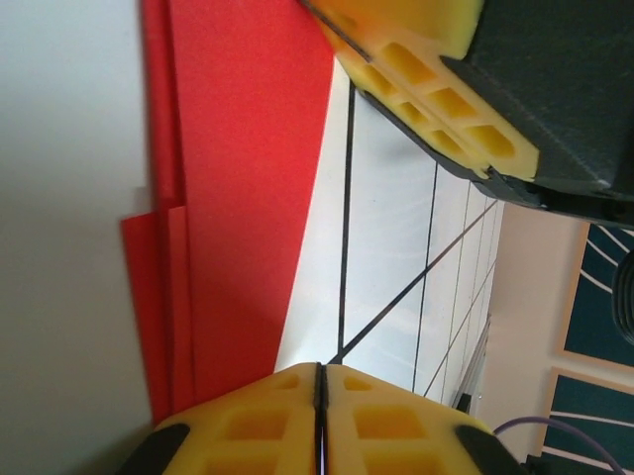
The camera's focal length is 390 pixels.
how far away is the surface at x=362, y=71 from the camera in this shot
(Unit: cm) 9.6 cm
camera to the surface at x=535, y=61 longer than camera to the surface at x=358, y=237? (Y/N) N
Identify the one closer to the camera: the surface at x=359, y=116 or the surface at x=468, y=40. the surface at x=468, y=40
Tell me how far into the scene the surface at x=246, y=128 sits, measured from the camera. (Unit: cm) 7.3 cm
